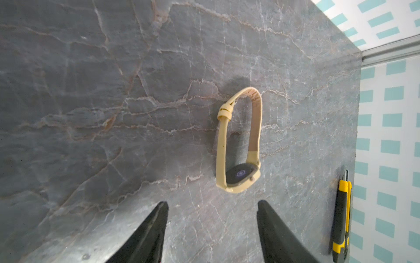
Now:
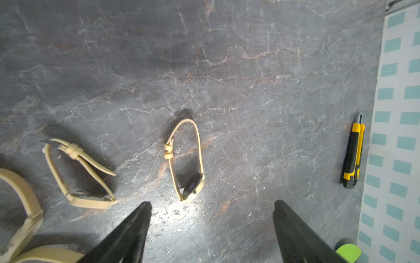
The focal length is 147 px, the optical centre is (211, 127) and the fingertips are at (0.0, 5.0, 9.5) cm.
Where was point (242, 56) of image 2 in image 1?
[212, 95]
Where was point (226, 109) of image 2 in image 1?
[181, 180]
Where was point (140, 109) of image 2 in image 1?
out of view
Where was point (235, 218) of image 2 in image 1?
out of view
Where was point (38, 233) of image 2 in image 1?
out of view
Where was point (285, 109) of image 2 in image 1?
[270, 171]
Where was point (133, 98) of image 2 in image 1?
out of view
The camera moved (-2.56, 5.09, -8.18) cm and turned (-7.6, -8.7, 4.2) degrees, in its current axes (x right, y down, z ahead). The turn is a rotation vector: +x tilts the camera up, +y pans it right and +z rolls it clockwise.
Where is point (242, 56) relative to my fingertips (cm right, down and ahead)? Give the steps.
Same point in image 1: (212, 95)
Lens distortion: small, but non-square pixels can throw off triangulation
Estimated depth: about 21.3 cm
Right of the camera: about 4.4 cm
Down from the camera: about -9.7 cm
From the fingertips = (right, down, depth) - fingertips = (4.4, -9.7, 21.3) - (0.0, 5.0, 9.5) = (4.4, -14.7, 11.8) cm
Would closing now pinch that exact spot? no
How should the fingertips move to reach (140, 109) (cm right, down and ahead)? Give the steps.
Same point in image 1: out of view, so can't triangulate
Estimated depth: about 17.0 cm
Right of the camera = (x - centre x) * depth / focal length = (140 - 211) * 17.0 / 147 = -8.2 cm
Down from the camera = (y - centre y) * depth / focal length = (109 - 127) * 17.0 / 147 = -2.1 cm
From the fingertips = (right, down, depth) - fingertips = (-8.2, -2.1, 17.0) - (0.0, 5.0, 9.5) = (-8.2, -7.1, 7.5) cm
Would closing now pinch that exact spot? no
